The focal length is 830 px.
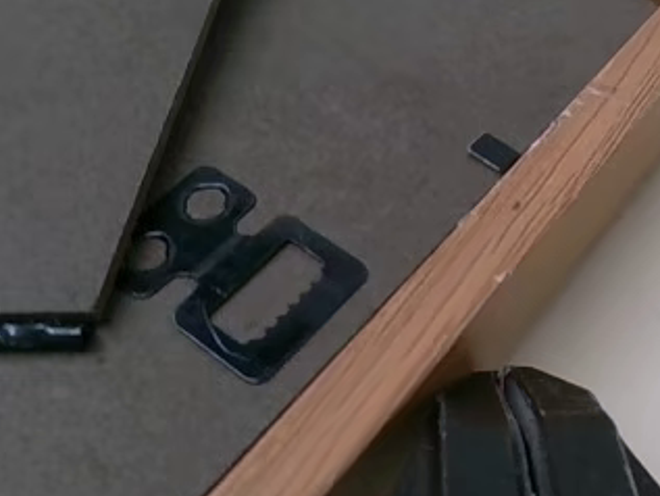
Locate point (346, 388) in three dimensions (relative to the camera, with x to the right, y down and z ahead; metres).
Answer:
(0.002, 0.014, 0.084)

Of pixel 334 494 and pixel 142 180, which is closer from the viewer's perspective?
pixel 334 494

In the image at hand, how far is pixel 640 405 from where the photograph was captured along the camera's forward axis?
0.107 meters

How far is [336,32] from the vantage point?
0.127m

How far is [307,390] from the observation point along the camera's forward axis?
0.278 feet

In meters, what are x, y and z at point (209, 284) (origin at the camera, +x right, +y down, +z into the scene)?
(-0.014, 0.004, 0.099)

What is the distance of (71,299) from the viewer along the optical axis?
0.320ft

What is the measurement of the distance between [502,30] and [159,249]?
0.060 metres

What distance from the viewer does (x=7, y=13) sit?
0.438 feet

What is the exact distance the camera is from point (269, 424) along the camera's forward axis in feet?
0.278

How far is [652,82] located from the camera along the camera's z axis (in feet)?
0.353

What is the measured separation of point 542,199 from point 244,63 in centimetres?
5.1

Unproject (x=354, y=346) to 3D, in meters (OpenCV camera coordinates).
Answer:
(0.003, 0.011, 0.087)

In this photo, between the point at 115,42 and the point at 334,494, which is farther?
the point at 115,42

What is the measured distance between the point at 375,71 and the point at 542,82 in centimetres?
2.4

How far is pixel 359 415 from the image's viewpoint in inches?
3.20

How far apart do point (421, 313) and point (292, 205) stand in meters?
0.026

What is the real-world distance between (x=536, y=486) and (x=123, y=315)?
0.173 feet

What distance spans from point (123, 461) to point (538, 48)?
0.261ft

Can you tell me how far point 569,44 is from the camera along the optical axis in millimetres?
119
